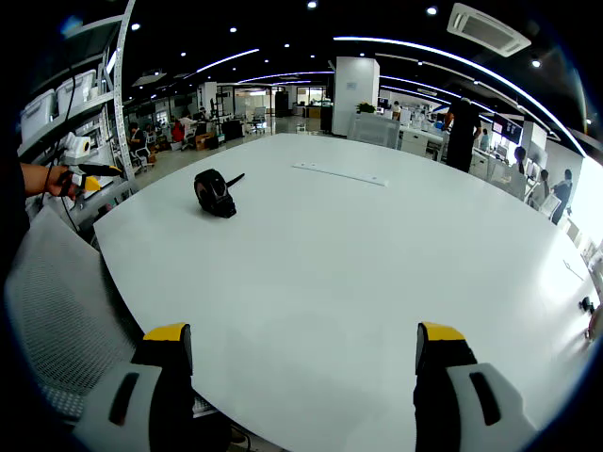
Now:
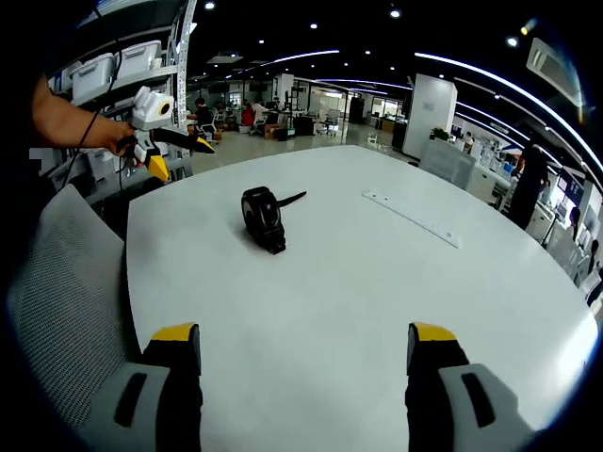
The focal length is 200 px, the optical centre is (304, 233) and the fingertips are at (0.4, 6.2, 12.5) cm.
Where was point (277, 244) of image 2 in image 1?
[229, 211]
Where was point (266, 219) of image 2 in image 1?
[216, 191]
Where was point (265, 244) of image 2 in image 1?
[219, 213]
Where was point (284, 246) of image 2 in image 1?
[235, 210]
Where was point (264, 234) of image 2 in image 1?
[217, 203]
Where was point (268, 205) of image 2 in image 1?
[217, 179]
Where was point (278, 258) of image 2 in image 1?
[231, 221]
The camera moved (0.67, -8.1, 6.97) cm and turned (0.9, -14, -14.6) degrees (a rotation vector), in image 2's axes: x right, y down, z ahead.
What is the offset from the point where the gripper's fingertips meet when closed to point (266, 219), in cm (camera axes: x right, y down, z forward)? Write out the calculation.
Match in image 1: (216, 191)
Lens distortion: too large to triangulate
Depth ≈ 30.2 cm
Right of the camera ≈ -5.9 cm
Down from the camera ≈ -2.1 cm
From the fingertips = (right, down, depth) - fingertips = (-5.9, -2.1, 30.2) - (0.4, 6.2, 12.5) = (-6.3, -8.3, 17.7) cm
Is that point where the fingertips would close? no
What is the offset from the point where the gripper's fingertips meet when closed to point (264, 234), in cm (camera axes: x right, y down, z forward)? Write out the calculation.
Match in image 1: (217, 203)
Lens distortion: too large to triangulate
Depth ≈ 31.3 cm
Right of the camera = (x - centre x) × depth / focal length = (264 - 304) × 31.3 / 200 = -6.3 cm
Down from the camera = (y - centre y) × depth / focal length = (234 - 233) × 31.3 / 200 = 0.2 cm
From the fingertips = (right, down, depth) - fingertips = (-6.3, 0.2, 31.3) - (0.4, 6.2, 12.5) = (-6.7, -6.0, 18.8) cm
Is that point where the fingertips would close? no
